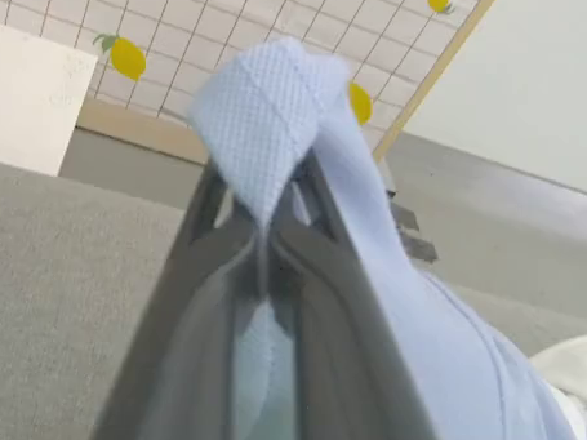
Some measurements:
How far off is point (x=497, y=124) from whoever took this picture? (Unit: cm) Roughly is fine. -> around 126 cm
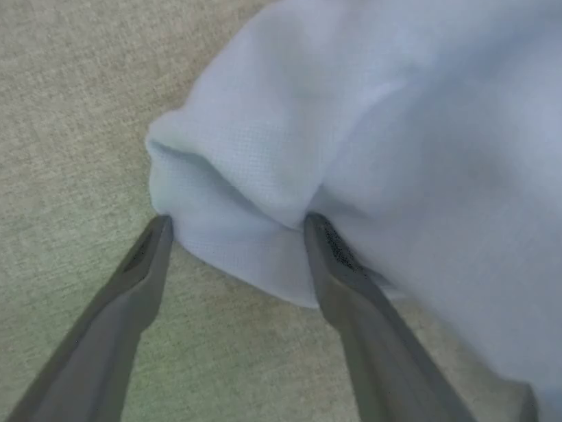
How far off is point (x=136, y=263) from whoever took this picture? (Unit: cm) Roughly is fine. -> around 8 cm
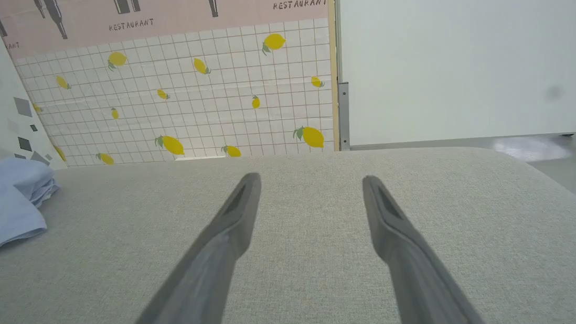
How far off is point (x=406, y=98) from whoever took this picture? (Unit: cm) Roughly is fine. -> around 108 cm
